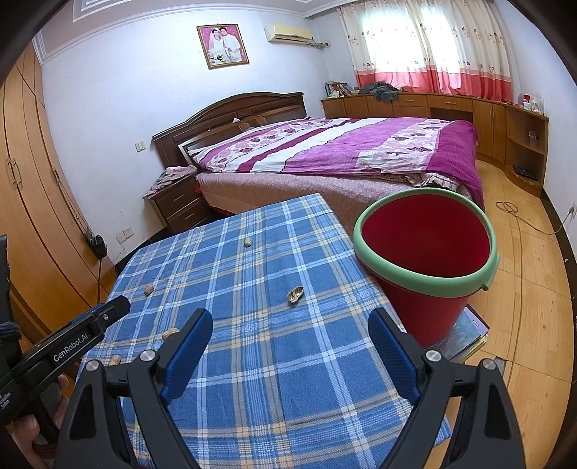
distance from camera to point column 264, row 118: 2.26 metres.
d(point column 338, row 233, point column 217, row 144): 1.93 metres.
nearer of point column 217, row 144 and point column 276, row 407: Point column 276, row 407.
line length point column 257, row 97 to point column 264, row 118: 0.29 metres.
estimated depth of point column 180, row 421: 0.17 metres.
farthest of point column 338, row 233 and point column 257, row 97: Point column 257, row 97.
point column 111, row 176 depth value: 1.41 metres.
